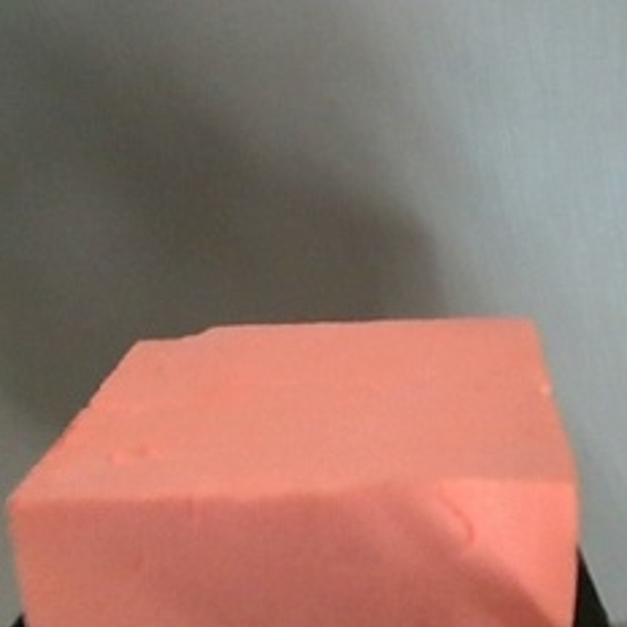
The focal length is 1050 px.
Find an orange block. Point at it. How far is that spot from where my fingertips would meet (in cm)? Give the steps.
Where the fingertips would meet: at (329, 558), depth ≈ 16.4 cm
Orange block: at (298, 536), depth ≈ 10.8 cm
Forward = object depth - fingertip depth = 10.8 - 16.4 = -5.6 cm
Right of the fingertips ≈ 0.0 cm
Down from the fingertips ≈ -2.3 cm
Straight-line distance = √(forward² + right² + down²) = √((-5.6)² + 0.0² + (-2.3)²) = 6.1 cm
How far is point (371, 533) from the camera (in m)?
0.108
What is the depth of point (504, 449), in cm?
11.6
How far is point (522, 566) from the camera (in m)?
0.109
